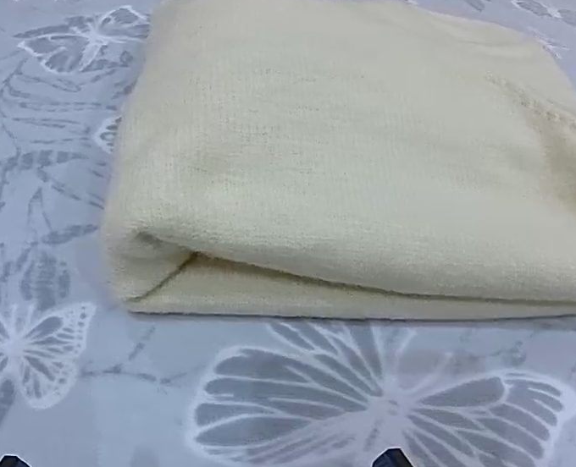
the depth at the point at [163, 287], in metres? About 0.202 m from the camera.
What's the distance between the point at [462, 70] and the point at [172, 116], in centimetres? Straight line: 15.0 cm.
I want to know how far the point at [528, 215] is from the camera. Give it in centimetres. 20.9 cm or so.
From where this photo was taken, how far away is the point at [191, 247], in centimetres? Maybe 18.2 cm.
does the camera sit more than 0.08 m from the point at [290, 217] Yes
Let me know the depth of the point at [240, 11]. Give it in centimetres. The point at [240, 11] sits about 25.7 cm away.
